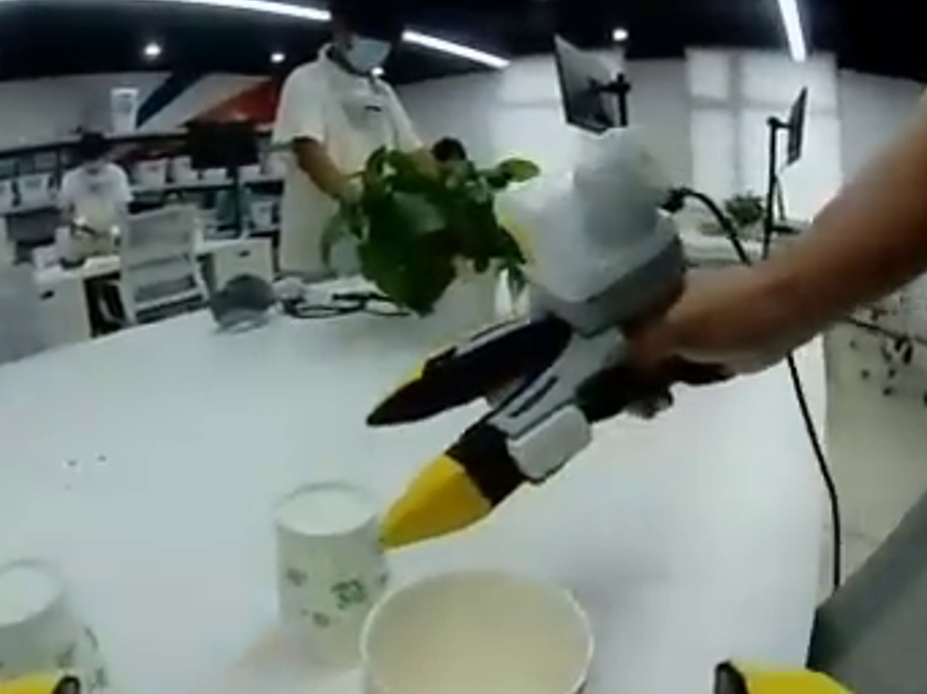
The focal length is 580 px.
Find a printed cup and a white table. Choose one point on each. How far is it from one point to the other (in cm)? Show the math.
Printed cup: at (330, 567), depth ~ 27.0 cm
White table: at (161, 439), depth ~ 57.4 cm
Difference across the image ~ 21.8 cm
Depth difference = 57.4 - 27.0 = 30.4 cm
Total distance = sqrt(difference across the image**2 + depth difference**2) = sqrt(21.8**2 + 30.4**2) = 37.4 cm
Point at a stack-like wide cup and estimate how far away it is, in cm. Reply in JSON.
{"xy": [477, 684], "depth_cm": 17.0}
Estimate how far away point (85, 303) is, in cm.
257.7
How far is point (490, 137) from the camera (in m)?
5.735
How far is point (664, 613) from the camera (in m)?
0.304
